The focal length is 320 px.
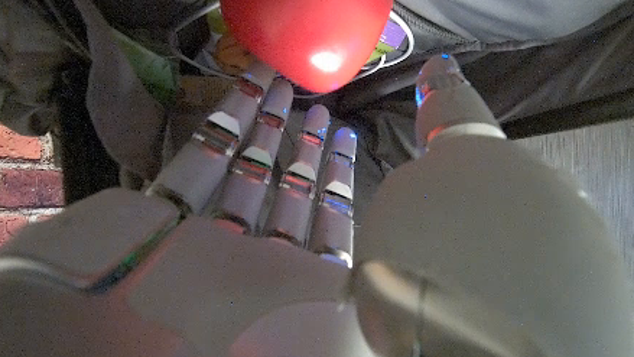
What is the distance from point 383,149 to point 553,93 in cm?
14.3

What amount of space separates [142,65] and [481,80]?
0.254 m

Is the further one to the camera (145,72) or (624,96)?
(145,72)

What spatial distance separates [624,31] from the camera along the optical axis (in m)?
0.162

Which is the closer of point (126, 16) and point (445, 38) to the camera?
point (126, 16)

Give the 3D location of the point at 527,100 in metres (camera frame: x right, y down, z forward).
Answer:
(0.138, -0.048, 0.213)

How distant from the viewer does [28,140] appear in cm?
51.4

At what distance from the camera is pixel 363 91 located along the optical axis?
1.069ft

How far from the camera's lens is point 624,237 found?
1490 millimetres

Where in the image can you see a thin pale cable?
(195, 16)

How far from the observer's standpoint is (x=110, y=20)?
20.6cm

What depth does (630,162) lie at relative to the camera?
1.467 meters

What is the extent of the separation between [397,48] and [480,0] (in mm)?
91

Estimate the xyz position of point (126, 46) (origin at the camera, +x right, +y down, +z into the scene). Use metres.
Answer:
(-0.133, -0.085, 0.217)

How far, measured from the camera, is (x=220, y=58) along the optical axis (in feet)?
0.846

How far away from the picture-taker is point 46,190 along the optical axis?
526mm

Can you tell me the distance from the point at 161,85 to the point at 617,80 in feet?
0.938

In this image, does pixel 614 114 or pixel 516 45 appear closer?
pixel 614 114
